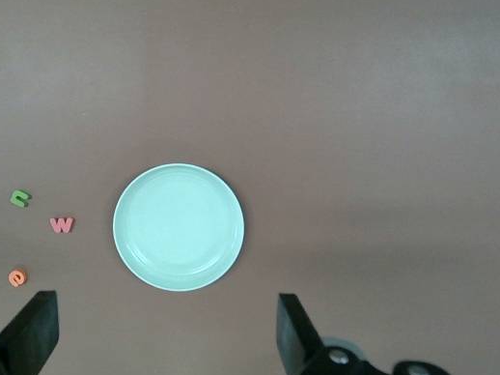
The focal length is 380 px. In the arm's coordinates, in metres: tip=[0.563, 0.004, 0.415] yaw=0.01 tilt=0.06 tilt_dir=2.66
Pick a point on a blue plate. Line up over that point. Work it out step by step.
Blue plate: pixel (179, 221)
Spot straight below the gripper: (199, 181)
Offset right in the picture ≈ -0.034 m
Offset up in the picture ≈ -0.063 m
Picture right, in the arm's axes = (cos(yaw), sin(yaw)) = (cos(0.01), sin(0.01)) = (1.000, 0.010)
Picture up, in the arm's axes = (-sin(yaw), cos(yaw)) = (-0.010, 1.000)
Move = offset right × picture right + offset up × picture up = -0.034 × (1.000, 0.010) + (-0.063) × (-0.010, 1.000) = (-0.033, -0.063) m
Goal = tip + move = (0.563, 0.004) + (-0.033, -0.063) = (0.530, -0.059) m
Length of the move = √((-0.033)² + (-0.063)²) = 0.071 m
Lined up to begin with (within 0.02 m)? 0.071 ≥ 0.02, so no
